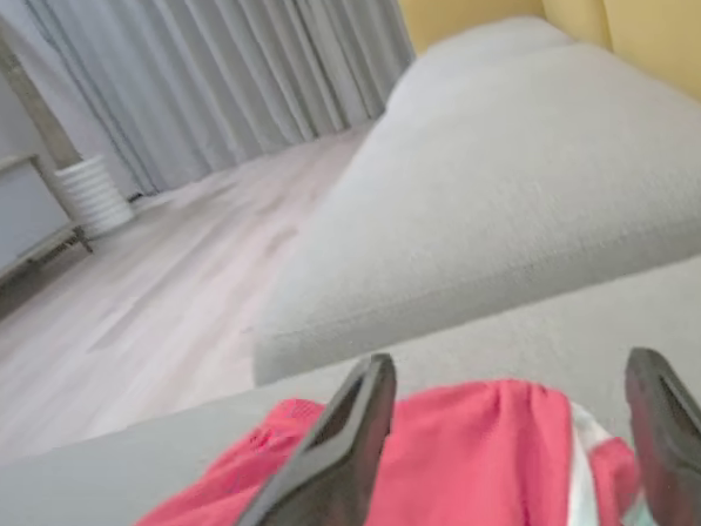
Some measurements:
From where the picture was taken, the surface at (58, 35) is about 3.775 m away.
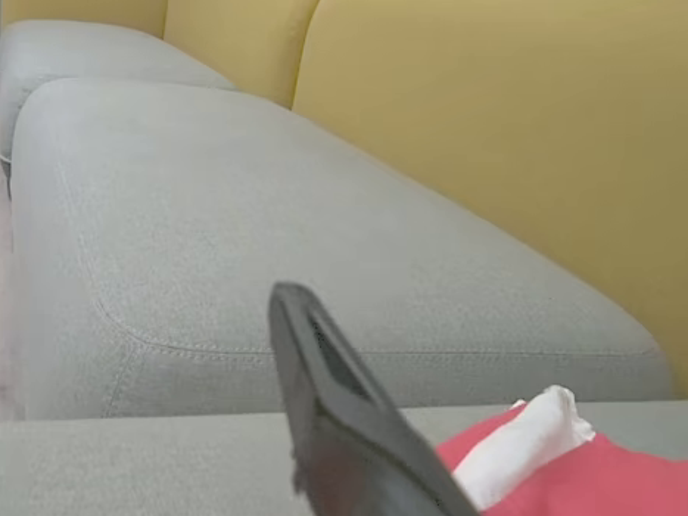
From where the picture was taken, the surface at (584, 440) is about 0.428 m away.
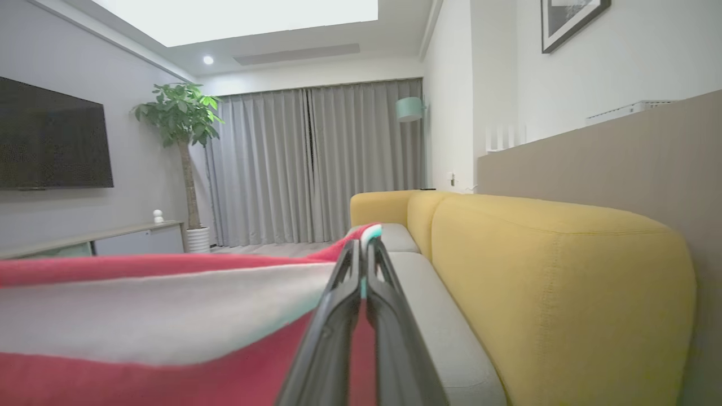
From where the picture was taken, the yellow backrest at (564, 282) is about 0.485 m away.
